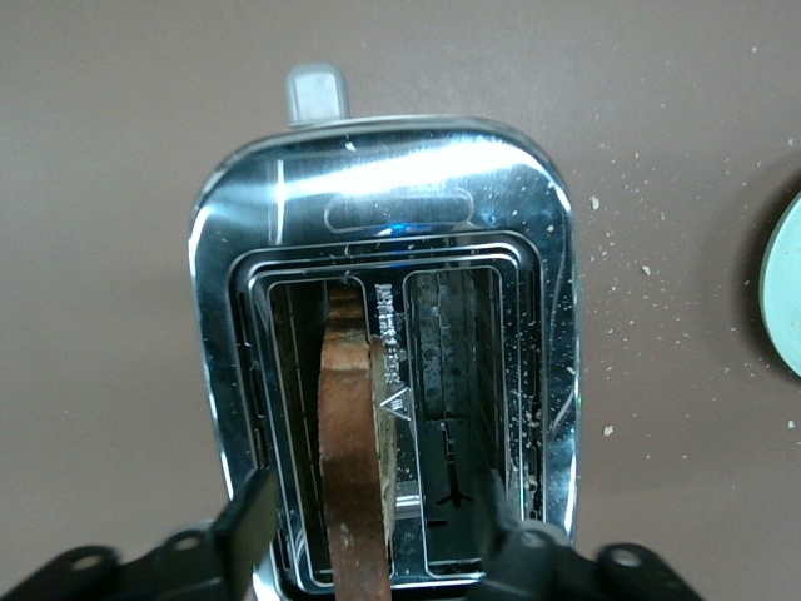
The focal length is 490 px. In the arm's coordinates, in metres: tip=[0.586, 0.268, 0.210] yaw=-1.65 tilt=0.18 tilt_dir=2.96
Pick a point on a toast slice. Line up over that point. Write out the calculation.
Toast slice: pixel (349, 415)
Spot straight below the gripper: (374, 489)
Error right in the picture ≈ -0.006 m
Error up in the picture ≈ 0.029 m
Picture right, in the arm's axes = (cos(yaw), sin(yaw)) = (cos(-1.65), sin(-1.65)) = (-0.079, -0.997)
Picture up, in the arm's axes = (-sin(yaw), cos(yaw)) = (0.997, -0.079)
Move = error right · picture right + error up · picture up = -0.006 · (-0.079, -0.997) + 0.029 · (0.997, -0.079) = (0.029, 0.004) m
New position = tip + move = (0.586, 0.268) + (0.029, 0.004) = (0.615, 0.272) m
Length of the move = √(0.029² + 0.004²) = 0.029 m
Lined up before the move (within 0.02 m)? 0.029 ≥ 0.02, so no
